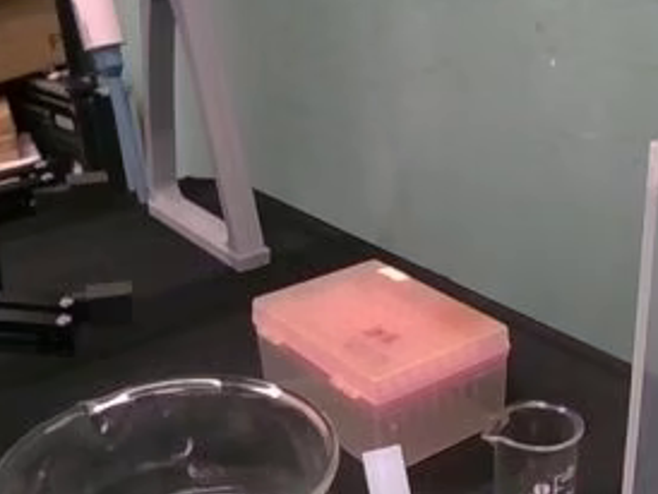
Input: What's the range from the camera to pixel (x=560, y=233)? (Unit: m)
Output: 0.926 m.
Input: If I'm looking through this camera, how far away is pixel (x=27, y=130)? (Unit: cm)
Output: 191.8 cm.
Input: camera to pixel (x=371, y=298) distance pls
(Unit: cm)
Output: 50.4 cm.
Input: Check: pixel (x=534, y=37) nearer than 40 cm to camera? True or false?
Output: False.
